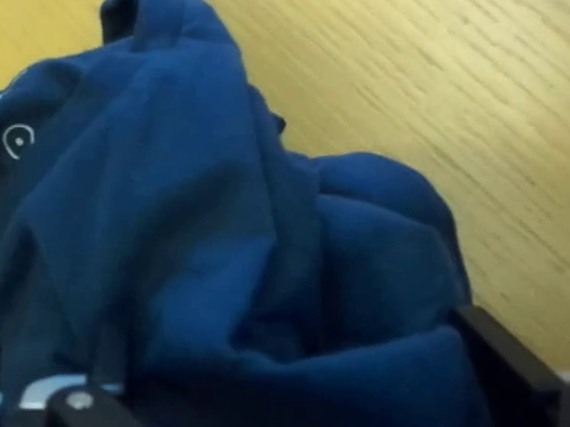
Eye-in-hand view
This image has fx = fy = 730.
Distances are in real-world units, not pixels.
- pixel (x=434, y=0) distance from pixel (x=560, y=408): 169 mm.
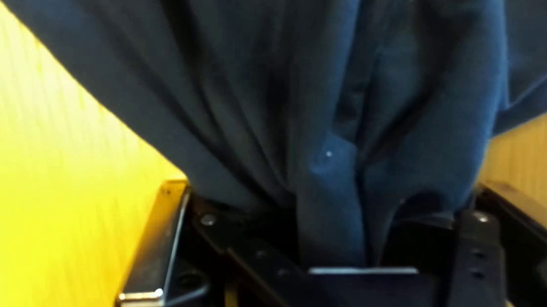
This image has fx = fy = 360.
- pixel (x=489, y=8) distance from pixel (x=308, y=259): 79 mm.
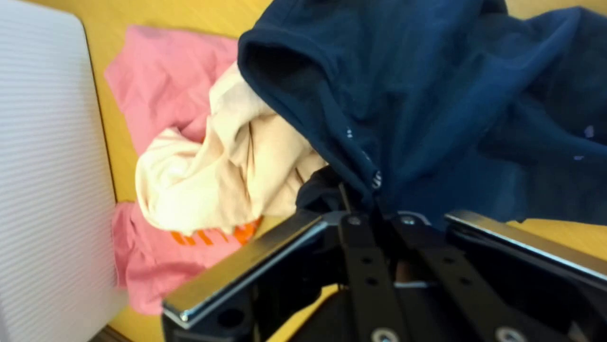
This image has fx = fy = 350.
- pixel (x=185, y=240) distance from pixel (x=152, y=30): 224 mm.
